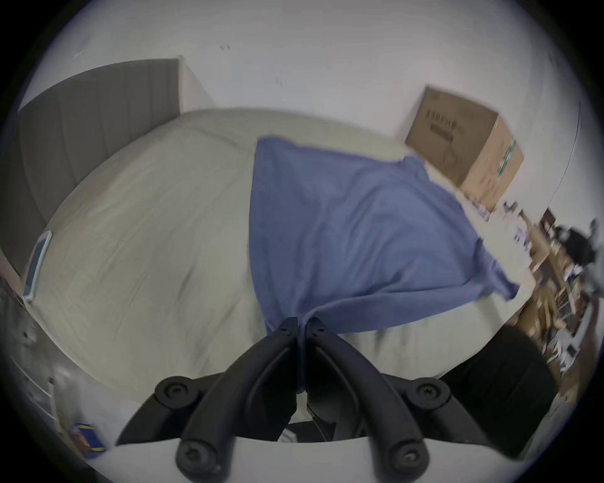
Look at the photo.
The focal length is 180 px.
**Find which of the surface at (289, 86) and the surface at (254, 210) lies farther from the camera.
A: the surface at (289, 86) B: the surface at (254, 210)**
A

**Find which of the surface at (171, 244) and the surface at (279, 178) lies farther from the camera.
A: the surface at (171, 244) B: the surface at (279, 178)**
B

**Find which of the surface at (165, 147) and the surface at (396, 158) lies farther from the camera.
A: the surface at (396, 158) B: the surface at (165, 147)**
A

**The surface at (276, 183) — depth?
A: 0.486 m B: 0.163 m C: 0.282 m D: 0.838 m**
C

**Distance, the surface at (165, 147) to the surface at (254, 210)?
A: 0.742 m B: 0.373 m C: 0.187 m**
B

